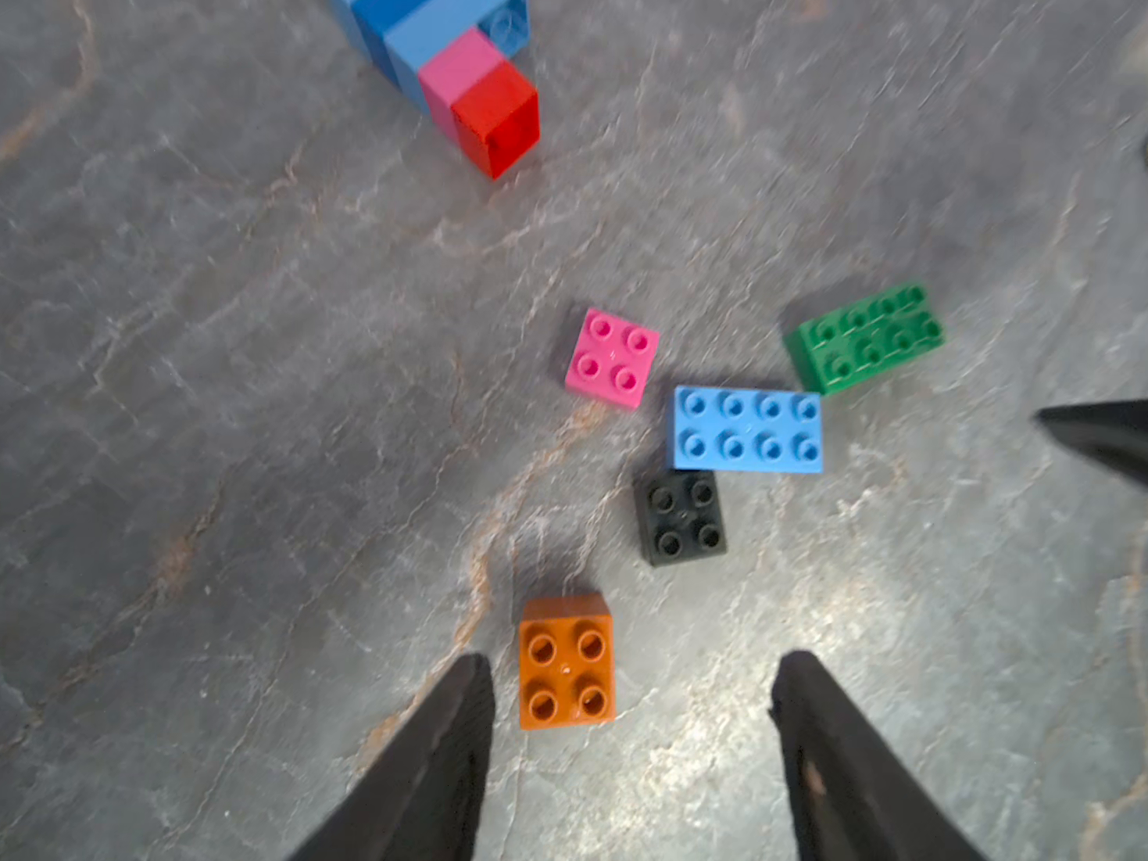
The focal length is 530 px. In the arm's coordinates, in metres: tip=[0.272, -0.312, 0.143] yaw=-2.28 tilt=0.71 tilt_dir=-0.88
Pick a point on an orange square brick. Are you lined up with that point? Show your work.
Orange square brick: pixel (565, 637)
Where the gripper would land if lowered vertically: (585, 595)
Error right in the picture: about -0.008 m
Error up in the picture: about -0.011 m
Picture right, in the arm's axes = (cos(yaw), sin(yaw)) = (cos(-2.28), sin(-2.28)) = (-0.651, -0.759)
Picture up, in the arm's axes = (-sin(yaw), cos(yaw)) = (0.759, -0.651)
Move = error right * picture right + error up * picture up = -0.008 * (-0.651, -0.759) + (-0.011) * (0.759, -0.651) = (-0.003, 0.013) m
Target = tip + move = (0.272, -0.312) + (-0.003, 0.013) = (0.269, -0.299) m
Distance to move = sqrt((-0.003)^2 + 0.013^2) = 0.013 m
Lined up (within 0.02 m)? 0.013 < 0.02, so yes
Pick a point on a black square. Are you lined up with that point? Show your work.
Black square: pixel (679, 511)
Where the gripper would land if lowered vertically: (585, 595)
Error right in the picture: about 0.037 m
Error up in the picture: about 0.029 m
Picture right, in the arm's axes = (cos(yaw), sin(yaw)) = (cos(-2.28), sin(-2.28)) = (-0.651, -0.759)
Picture up, in the arm's axes = (-sin(yaw), cos(yaw)) = (0.759, -0.651)
Move = error right * picture right + error up * picture up = 0.037 * (-0.651, -0.759) + 0.029 * (0.759, -0.651) = (-0.002, -0.047) m
Target = tip + move = (0.272, -0.312) + (-0.002, -0.047) = (0.270, -0.359) m
Distance to move = sqrt((-0.002)^2 + (-0.047)^2) = 0.047 m
Lined up (within 0.02 m)? 0.047 >= 0.02, so no
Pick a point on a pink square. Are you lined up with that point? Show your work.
Pink square: pixel (606, 370)
Where the gripper would land if lowered vertically: (585, 595)
Error right in the picture: about 0.008 m
Error up in the picture: about 0.082 m
Picture right, in the arm's axes = (cos(yaw), sin(yaw)) = (cos(-2.28), sin(-2.28)) = (-0.651, -0.759)
Picture up, in the arm's axes = (-sin(yaw), cos(yaw)) = (0.759, -0.651)
Move = error right * picture right + error up * picture up = 0.008 * (-0.651, -0.759) + 0.082 * (0.759, -0.651) = (0.057, -0.059) m
Target = tip + move = (0.272, -0.312) + (0.057, -0.059) = (0.329, -0.371) m
Distance to move = sqrt(0.057^2 + (-0.059)^2) = 0.082 m
Lined up (within 0.02 m)? 0.082 >= 0.02, so no
